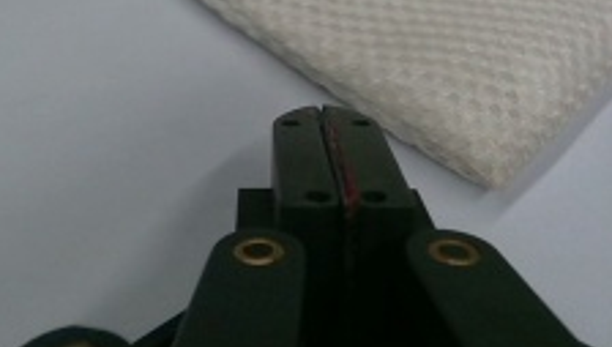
distance from camera to point 345,260 in centimetres? Leave out the unit.

8.2

Distance of point 474,260 from the lens in centimetres? Leave out the unit.

7.4

Point 362,94 and point 411,209: which is further from the camera?

point 362,94

